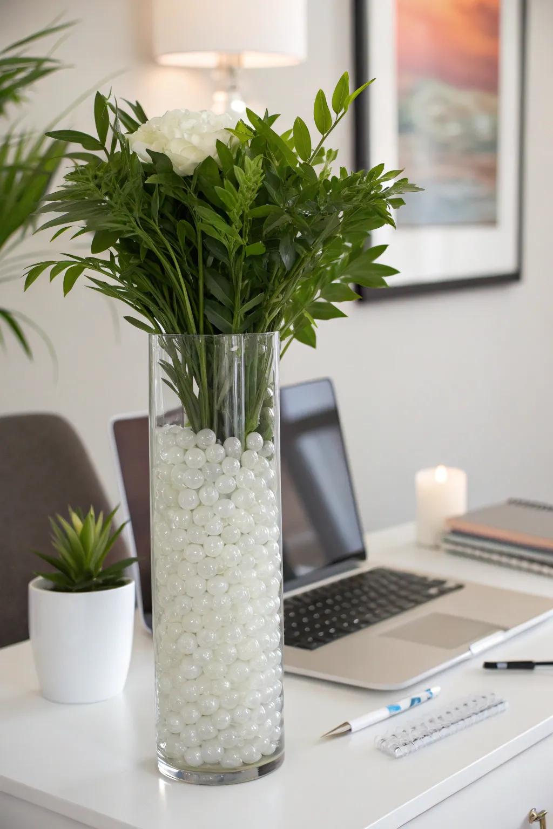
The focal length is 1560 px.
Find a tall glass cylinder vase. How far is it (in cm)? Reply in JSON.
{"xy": [216, 555], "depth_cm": 128.2}
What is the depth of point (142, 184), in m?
1.260
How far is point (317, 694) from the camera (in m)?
1.467
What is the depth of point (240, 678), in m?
1.296
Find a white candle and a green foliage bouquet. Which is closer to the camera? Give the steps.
White candle: pixel (438, 501), depth ~ 201.9 cm
Green foliage bouquet: pixel (221, 225), depth ~ 123.3 cm
Comparison: 123.3 < 201.9
Closer: green foliage bouquet
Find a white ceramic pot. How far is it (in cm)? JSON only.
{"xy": [80, 640], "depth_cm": 145.6}
